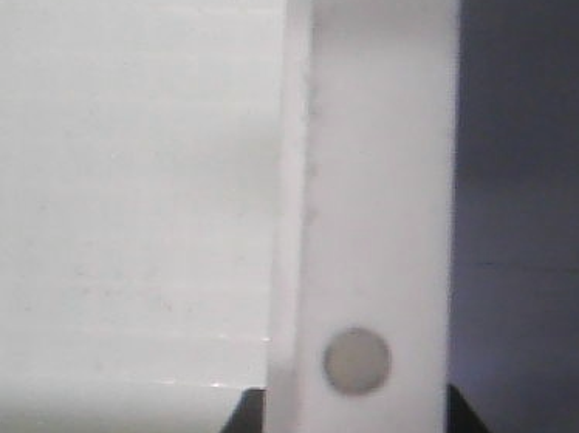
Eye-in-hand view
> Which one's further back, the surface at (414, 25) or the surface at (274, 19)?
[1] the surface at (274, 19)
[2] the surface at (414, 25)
1
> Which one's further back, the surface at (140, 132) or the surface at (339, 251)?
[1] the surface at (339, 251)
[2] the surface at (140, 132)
2
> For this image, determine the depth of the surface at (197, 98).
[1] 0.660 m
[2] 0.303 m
1
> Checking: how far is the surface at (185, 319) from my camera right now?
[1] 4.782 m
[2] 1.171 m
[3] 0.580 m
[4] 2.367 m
3
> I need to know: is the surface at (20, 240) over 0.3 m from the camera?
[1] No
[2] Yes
2
